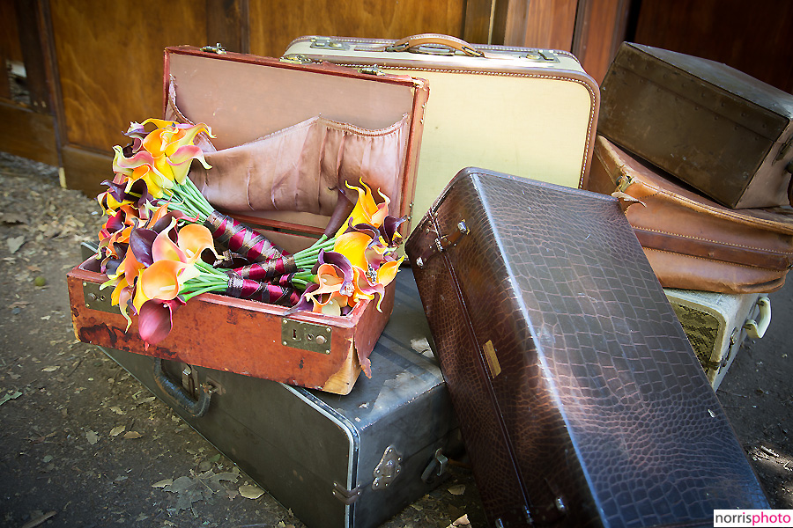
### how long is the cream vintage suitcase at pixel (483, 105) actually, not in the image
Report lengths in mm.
Roughly 529 millimetres

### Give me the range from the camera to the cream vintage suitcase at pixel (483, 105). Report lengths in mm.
Roughly 1283 millimetres

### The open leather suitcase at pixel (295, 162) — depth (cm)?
Roughly 118.2 centimetres

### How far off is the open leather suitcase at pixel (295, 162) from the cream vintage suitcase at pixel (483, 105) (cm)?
Roughly 33.1 centimetres

